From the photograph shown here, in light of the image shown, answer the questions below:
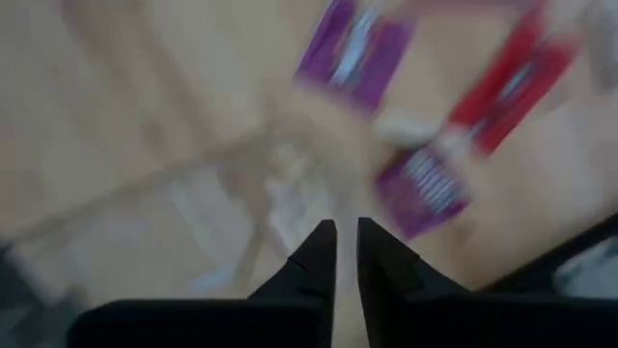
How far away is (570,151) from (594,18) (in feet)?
0.36

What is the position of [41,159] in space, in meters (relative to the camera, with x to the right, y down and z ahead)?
(-0.218, -0.014, 0.253)

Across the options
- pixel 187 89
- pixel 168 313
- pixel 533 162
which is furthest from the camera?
pixel 533 162

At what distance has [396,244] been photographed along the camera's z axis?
8.2 cm

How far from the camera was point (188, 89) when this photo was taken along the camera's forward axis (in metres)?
0.25

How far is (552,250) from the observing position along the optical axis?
0.935ft

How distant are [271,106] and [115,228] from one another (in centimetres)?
16.6

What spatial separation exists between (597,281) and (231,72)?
0.35 meters

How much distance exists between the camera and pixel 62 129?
25.0 cm

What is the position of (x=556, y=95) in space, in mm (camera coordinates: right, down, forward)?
(210, -69, 266)

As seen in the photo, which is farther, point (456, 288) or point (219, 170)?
point (219, 170)

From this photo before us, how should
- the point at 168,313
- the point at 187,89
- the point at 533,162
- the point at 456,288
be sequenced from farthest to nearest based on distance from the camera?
the point at 533,162, the point at 187,89, the point at 456,288, the point at 168,313

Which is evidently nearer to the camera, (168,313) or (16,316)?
(168,313)

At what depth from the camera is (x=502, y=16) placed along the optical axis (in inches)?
10.02

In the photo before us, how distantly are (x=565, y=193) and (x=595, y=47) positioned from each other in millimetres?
125

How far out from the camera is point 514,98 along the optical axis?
0.849 ft

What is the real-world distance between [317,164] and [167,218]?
0.438 ft

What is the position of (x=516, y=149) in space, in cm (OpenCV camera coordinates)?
(17.9, -2.3, 27.1)

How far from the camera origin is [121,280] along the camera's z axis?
10.61 inches

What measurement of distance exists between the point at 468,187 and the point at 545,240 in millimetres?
90

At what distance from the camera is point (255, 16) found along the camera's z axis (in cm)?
24.6

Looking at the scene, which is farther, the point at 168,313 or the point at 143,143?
the point at 143,143

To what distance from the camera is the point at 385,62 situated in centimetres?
25.3
